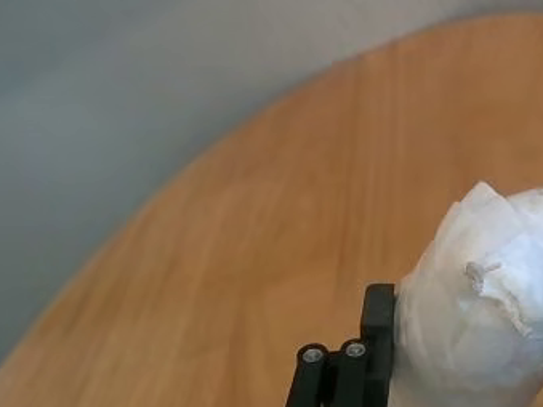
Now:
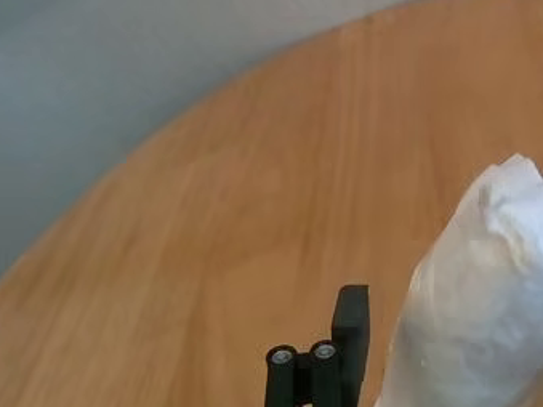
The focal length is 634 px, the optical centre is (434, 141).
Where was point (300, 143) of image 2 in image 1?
[331, 166]
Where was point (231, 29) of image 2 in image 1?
[261, 60]
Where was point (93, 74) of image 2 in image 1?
[130, 108]
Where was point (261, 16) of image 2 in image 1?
[290, 46]
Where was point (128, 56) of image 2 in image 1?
[164, 89]
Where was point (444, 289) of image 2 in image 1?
moved
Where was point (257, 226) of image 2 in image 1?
[293, 247]
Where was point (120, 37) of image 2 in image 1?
[156, 71]
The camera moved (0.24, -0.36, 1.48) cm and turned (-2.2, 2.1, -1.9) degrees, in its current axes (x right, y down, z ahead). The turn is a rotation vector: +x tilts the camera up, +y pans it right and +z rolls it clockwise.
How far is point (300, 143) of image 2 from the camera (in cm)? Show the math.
Match in image 1: (331, 166)
Lens distortion: small
Without the rotation = (331, 166) rotated by (2.2, -2.1, 1.9) degrees = (307, 138)
Disparity in x = 307 - 300 = 7 px, too small to triangulate
Estimated depth ≈ 43.8 cm
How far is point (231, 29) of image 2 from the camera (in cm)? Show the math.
Match in image 1: (261, 60)
Lens distortion: small
Without the rotation = (261, 60) rotated by (2.2, -2.1, 1.9) degrees = (238, 28)
Disparity in x = 238 - 231 = 7 px, too small to triangulate
Estimated depth ≈ 57.5 cm
